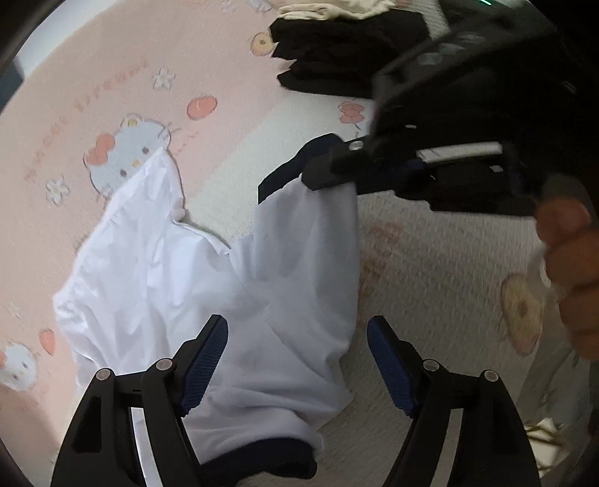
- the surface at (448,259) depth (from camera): 14.1 centimetres
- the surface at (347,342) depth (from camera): 12.9 centimetres
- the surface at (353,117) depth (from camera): 24.0 centimetres
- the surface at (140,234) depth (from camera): 25.2 centimetres
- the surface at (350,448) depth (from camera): 10.6 centimetres
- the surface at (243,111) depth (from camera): 32.9 centimetres
